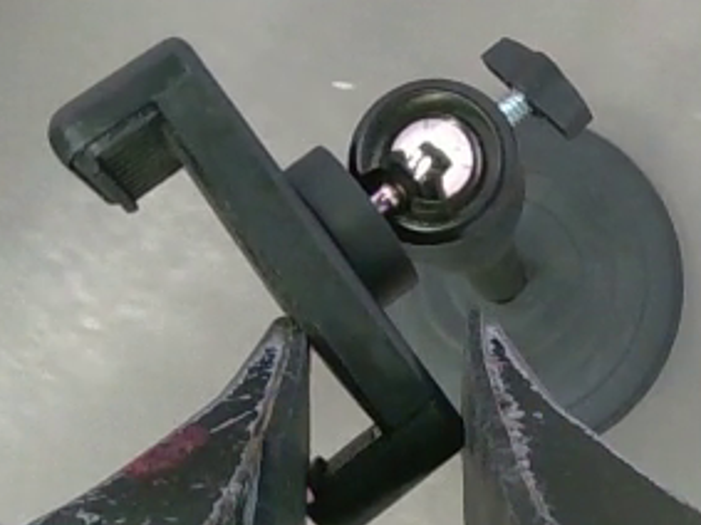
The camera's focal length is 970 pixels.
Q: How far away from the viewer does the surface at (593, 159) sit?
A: about 0.307 m
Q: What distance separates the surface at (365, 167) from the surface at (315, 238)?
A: about 0.021 m
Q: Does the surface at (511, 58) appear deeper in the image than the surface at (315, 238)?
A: yes
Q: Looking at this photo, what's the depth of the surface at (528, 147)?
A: about 0.312 m
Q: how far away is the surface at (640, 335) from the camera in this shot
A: about 0.298 m
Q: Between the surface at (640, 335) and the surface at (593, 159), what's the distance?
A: about 0.058 m
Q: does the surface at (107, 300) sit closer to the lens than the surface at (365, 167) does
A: no
